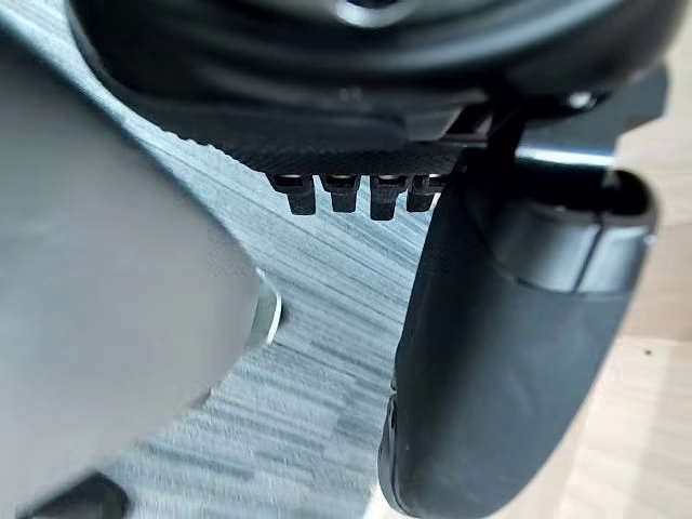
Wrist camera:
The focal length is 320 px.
Operator: Tell me the distance from the viewpoint to the point at (440, 462). [mm]
Robot: 60 millimeters
Operator: What is the distance between the camera and the point at (413, 325) (mm)?
Robot: 62 millimeters
Operator: Who's closer to the camera, the point at (382, 283) or the point at (94, 398)?
Robot: the point at (94, 398)
Operator: From the camera, how far is the point at (585, 327) (mm)?
Robot: 45 millimeters
Operator: How far from the point at (382, 283) is the point at (585, 327) (mm)?
Robot: 528 millimeters
Operator: Next, the distance between the point at (413, 325) and the point at (577, 394). [mm]
Robot: 28 millimeters
Operator: nearer the camera? the point at (577, 394) or the point at (146, 251)
Robot: the point at (577, 394)
Operator: What's the length of the vector from the point at (440, 462) to the point at (94, 398) (mm)?
Robot: 82 millimeters
